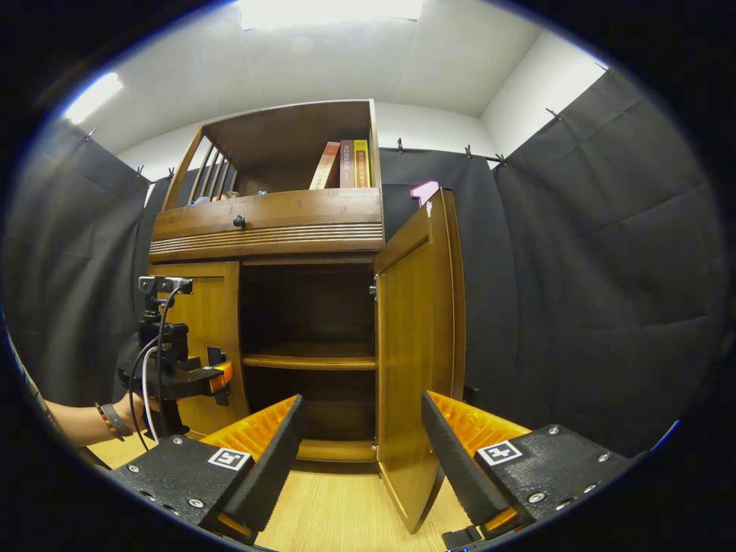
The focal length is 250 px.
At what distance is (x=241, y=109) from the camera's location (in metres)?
1.503

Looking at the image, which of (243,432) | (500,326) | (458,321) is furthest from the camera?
(500,326)

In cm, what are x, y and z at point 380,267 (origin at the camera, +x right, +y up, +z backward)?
(2.1, 1.5, -40.1)

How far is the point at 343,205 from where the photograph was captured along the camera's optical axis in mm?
460

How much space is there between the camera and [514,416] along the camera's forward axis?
32.81 inches

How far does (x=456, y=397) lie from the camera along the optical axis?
143mm

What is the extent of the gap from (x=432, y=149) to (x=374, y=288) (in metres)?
1.102

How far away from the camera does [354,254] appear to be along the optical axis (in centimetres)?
45.5

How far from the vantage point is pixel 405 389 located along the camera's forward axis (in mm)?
258

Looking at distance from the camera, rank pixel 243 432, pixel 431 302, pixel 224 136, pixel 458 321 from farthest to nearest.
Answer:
1. pixel 224 136
2. pixel 431 302
3. pixel 458 321
4. pixel 243 432

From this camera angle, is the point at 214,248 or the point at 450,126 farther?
the point at 450,126

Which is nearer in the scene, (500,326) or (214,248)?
(214,248)

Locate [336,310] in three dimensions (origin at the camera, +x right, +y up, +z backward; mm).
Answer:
(-101, -130, -791)

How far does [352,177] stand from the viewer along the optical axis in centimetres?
62.3

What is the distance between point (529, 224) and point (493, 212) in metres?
0.194

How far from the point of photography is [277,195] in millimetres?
458

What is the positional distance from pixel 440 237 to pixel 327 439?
2.107 feet

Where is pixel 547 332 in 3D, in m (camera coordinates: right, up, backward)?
(0.788, -0.270, -0.837)

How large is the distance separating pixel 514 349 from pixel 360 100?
4.053 feet

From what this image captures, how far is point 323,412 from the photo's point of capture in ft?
2.229

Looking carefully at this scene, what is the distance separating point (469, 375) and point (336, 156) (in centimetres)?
105.0

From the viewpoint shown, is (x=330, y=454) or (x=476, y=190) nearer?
(x=330, y=454)

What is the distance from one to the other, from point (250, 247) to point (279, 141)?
1.920 feet
